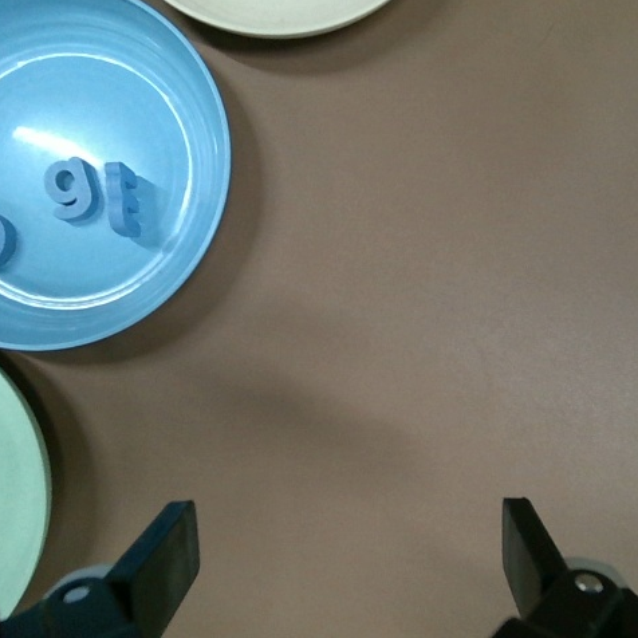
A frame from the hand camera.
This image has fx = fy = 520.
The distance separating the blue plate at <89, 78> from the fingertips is 0.282 m.
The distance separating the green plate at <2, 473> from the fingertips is 0.230 m.
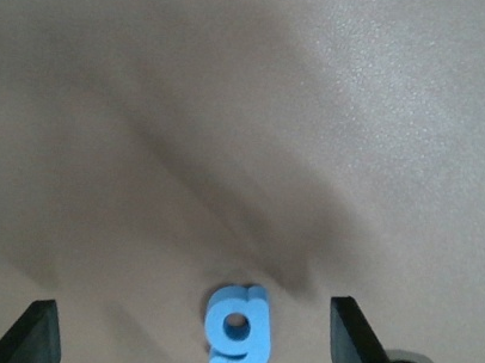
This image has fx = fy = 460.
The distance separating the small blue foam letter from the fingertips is 0.024 m.
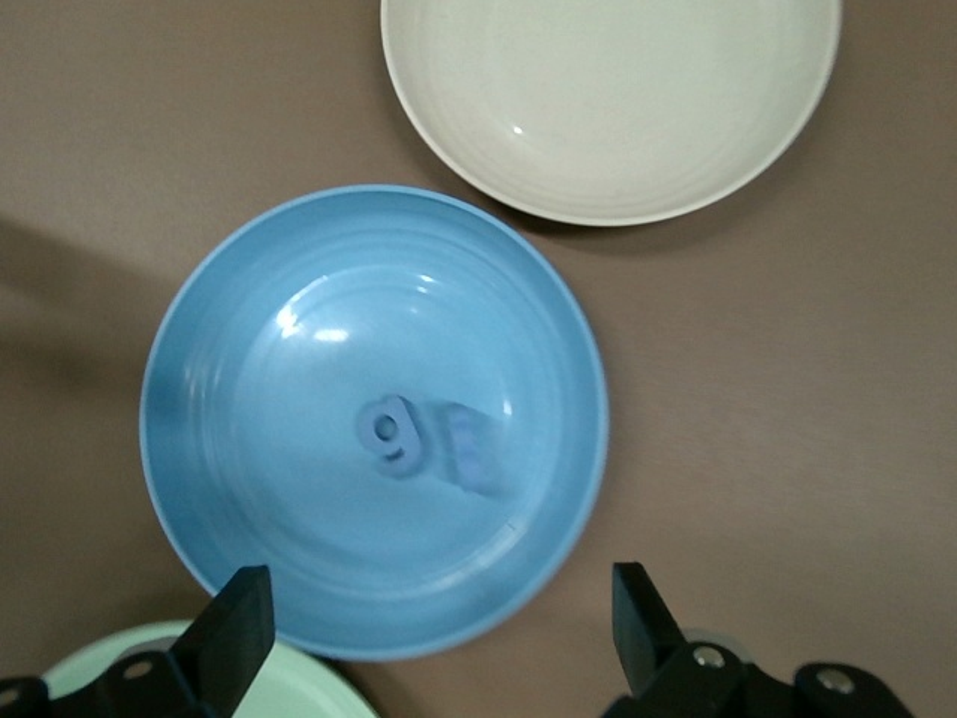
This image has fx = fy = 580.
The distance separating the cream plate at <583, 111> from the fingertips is 0.216 m.
